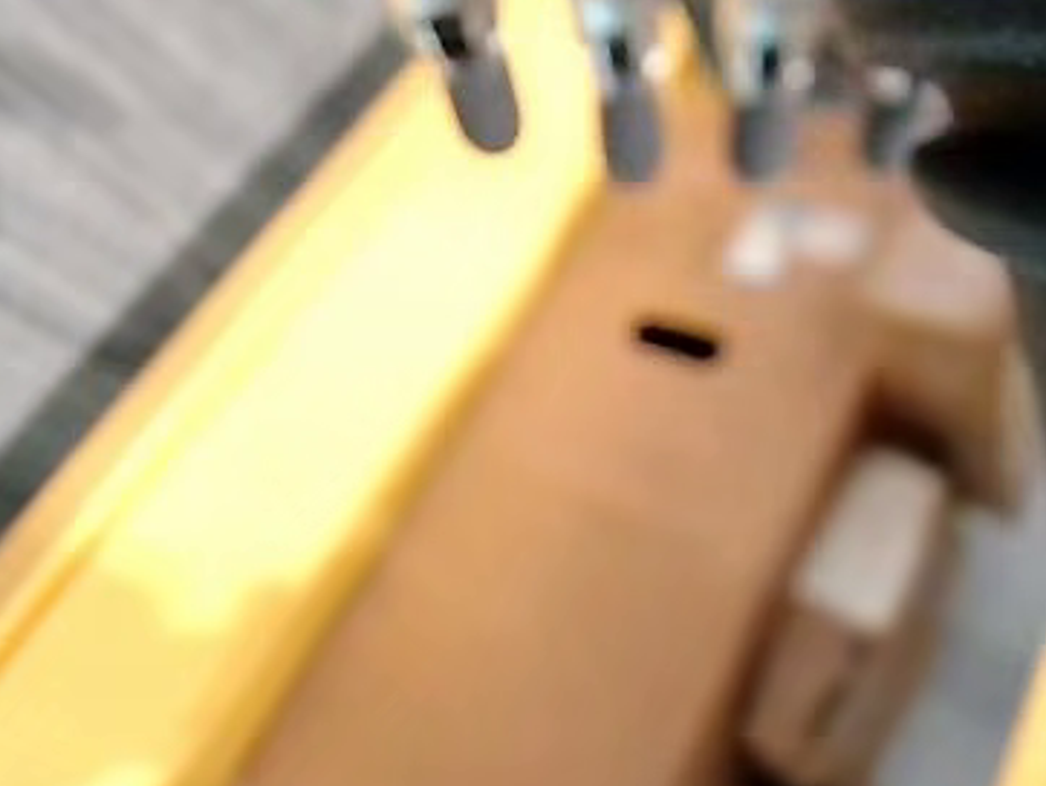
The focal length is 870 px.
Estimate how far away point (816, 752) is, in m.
0.47
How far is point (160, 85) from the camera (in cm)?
63.1
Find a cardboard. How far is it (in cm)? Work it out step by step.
Pixel: (845, 660)
Opposite edges: (787, 599), (927, 653)
Apparent span = √((927 - 787)² + (653 - 599)²) = 150 px
Physical span ≈ 8.9 cm
Depth = focal length · physical span / apparent span = 870 · 8.9 / 150 = 51.6 cm
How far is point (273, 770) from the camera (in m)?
0.55
